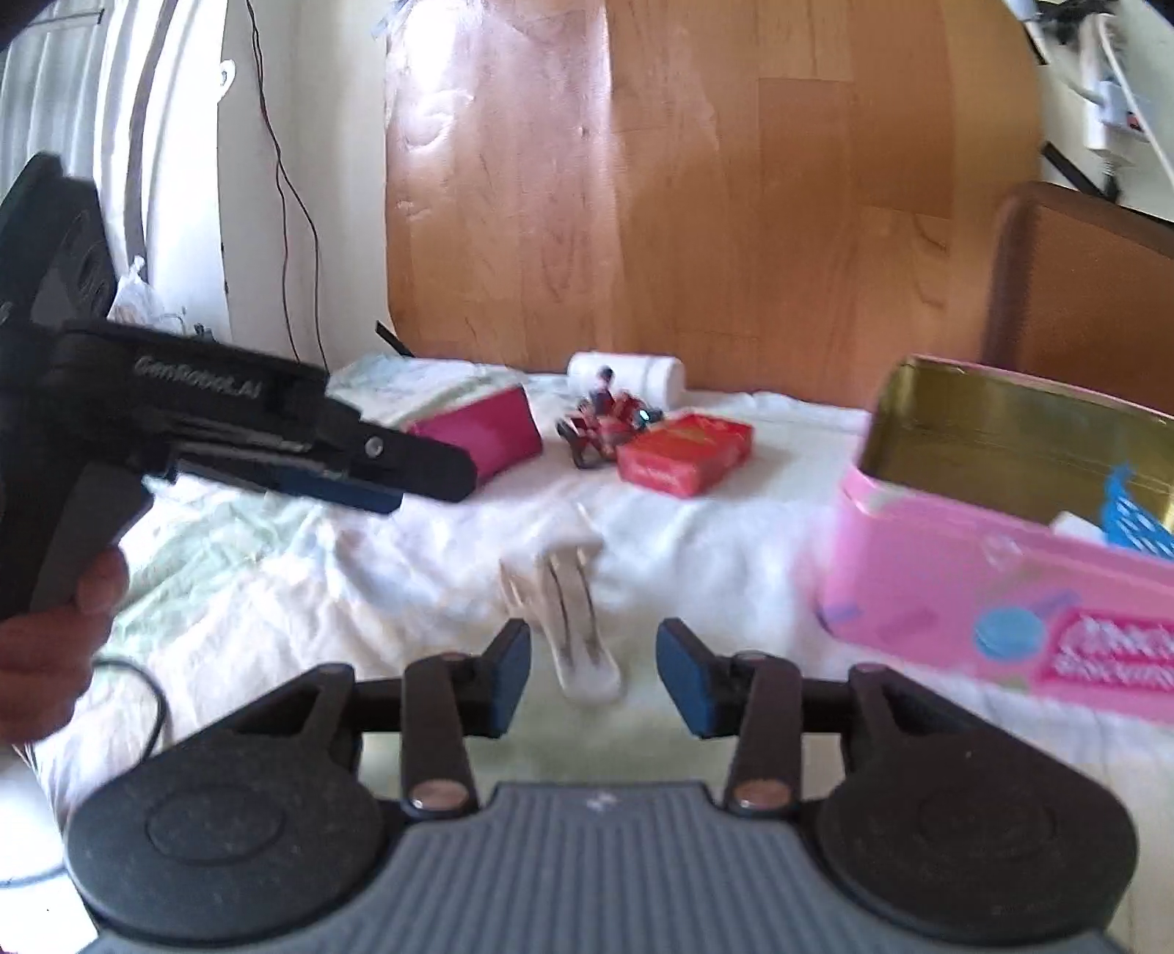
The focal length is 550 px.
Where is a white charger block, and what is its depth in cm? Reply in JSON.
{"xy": [654, 379], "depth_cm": 48.0}
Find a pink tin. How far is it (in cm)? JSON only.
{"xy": [952, 571], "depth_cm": 16.3}
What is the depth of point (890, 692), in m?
0.079
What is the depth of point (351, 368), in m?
0.724
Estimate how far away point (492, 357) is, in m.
0.642
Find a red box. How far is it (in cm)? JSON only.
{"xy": [690, 452], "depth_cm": 33.4}
